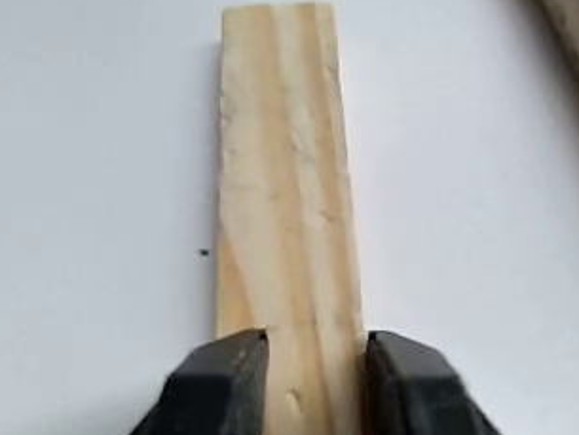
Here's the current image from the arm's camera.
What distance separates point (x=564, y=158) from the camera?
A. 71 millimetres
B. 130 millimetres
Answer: B. 130 millimetres
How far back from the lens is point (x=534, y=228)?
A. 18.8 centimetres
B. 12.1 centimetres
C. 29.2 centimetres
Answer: B. 12.1 centimetres
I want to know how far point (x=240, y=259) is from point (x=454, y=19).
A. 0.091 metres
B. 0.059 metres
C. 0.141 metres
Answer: A. 0.091 metres
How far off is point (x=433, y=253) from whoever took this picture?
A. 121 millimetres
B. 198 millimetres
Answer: A. 121 millimetres
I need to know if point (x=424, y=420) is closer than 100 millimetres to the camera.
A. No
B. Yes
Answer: B. Yes
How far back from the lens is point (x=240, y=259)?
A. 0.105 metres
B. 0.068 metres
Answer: A. 0.105 metres
